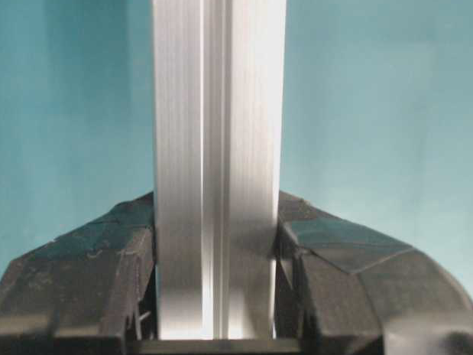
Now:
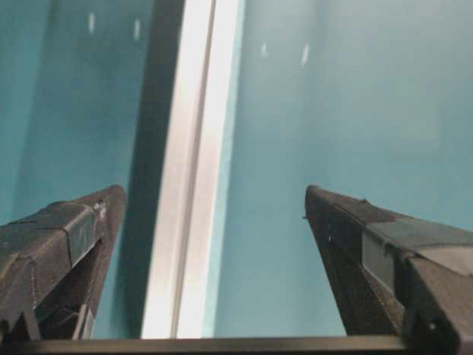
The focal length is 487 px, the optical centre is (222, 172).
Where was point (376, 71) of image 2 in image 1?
out of view
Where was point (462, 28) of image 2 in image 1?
out of view
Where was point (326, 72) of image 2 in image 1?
out of view
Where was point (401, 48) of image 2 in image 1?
out of view
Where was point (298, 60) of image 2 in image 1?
out of view
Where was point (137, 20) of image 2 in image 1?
out of view
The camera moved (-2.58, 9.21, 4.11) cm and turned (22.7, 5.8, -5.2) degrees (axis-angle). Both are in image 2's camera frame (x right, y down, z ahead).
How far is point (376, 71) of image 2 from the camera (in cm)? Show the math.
Same point in image 1: out of view, so can't triangulate
Estimated depth ≈ 34.6 cm
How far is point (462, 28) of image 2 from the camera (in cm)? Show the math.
Same point in image 1: out of view, so can't triangulate
Estimated depth ≈ 35.6 cm
